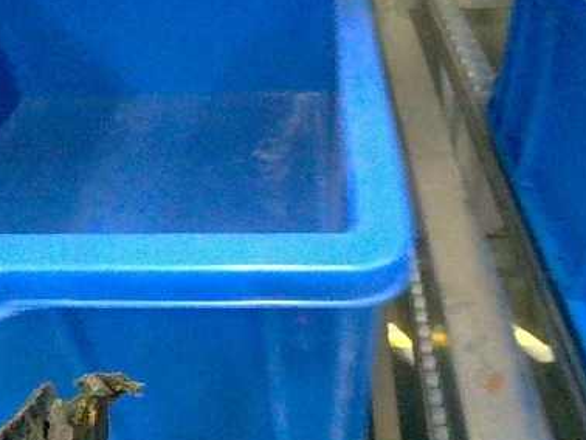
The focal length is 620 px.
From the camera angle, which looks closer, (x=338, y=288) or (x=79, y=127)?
(x=338, y=288)

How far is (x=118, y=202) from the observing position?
20.03 inches

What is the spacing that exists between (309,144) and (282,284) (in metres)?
0.41

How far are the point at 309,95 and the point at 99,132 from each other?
0.21 meters

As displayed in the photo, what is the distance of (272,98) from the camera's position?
645mm

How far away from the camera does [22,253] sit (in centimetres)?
17.6

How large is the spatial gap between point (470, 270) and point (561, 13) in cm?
17.8

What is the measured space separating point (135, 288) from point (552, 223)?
0.35 metres

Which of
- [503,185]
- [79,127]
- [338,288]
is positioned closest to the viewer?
[338,288]

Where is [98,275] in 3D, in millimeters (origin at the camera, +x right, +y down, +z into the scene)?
(-53, 15, 171)

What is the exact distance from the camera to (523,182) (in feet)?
1.58

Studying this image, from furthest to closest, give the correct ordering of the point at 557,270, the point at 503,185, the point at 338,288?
the point at 503,185 → the point at 557,270 → the point at 338,288

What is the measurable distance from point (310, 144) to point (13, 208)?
0.26 m

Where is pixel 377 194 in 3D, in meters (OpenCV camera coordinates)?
(0.028, -0.008, 0.200)

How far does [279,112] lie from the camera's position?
0.62m

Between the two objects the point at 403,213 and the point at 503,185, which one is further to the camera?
the point at 503,185

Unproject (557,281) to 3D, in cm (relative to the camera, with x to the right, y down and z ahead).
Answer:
(17.1, 4.0, 39.0)

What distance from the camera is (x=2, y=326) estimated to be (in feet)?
0.62

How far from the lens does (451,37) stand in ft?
2.19

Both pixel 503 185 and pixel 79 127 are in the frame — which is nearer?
pixel 503 185

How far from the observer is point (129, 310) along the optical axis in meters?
0.18

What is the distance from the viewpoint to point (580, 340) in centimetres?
34.7

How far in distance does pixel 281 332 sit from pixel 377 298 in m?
0.04
